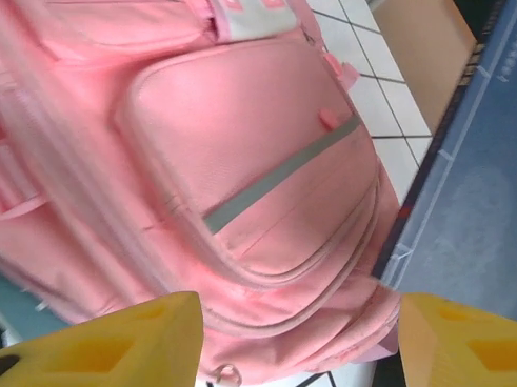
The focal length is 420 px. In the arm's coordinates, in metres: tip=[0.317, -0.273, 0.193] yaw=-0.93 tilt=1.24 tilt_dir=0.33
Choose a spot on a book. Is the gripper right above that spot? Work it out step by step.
Book: pixel (509, 230)
Where the gripper would land: (126, 374)
Error right in the image ≈ 0.132 m
Error up in the image ≈ 0.066 m
Image right, in the arm's axes = (cos(yaw), sin(yaw)) = (cos(-0.93), sin(-0.93)) = (0.598, -0.802)
Image up, in the arm's axes = (-sin(yaw), cos(yaw)) = (0.802, 0.598)
Move = error right × image right + error up × image up = 0.132 × (0.598, -0.802) + 0.066 × (0.802, 0.598) = (0.132, -0.066) m
New position = tip + move = (0.317, -0.273) + (0.132, -0.066) = (0.449, -0.339) m
Distance to move = √(0.132² + (-0.066)²) = 0.148 m
Lined up (within 0.02 m)? 0.148 ≥ 0.02, so no
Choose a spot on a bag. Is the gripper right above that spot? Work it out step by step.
Bag: pixel (164, 139)
Where the gripper would land: (126, 374)
Error right in the image ≈ -0.008 m (measured parallel to the ground, though from here the point appears right of the landing spot)
Error up in the image ≈ 0.108 m
Image right, in the arm's axes = (cos(yaw), sin(yaw)) = (cos(-0.93), sin(-0.93)) = (0.598, -0.802)
Image up, in the arm's axes = (-sin(yaw), cos(yaw)) = (0.802, 0.598)
Move = error right × image right + error up × image up = -0.008 × (0.598, -0.802) + 0.108 × (0.802, 0.598) = (0.082, 0.071) m
New position = tip + move = (0.317, -0.273) + (0.082, 0.071) = (0.399, -0.202) m
Distance to move = √(0.082² + 0.071²) = 0.108 m
Lined up (within 0.02 m)? 0.108 ≥ 0.02, so no
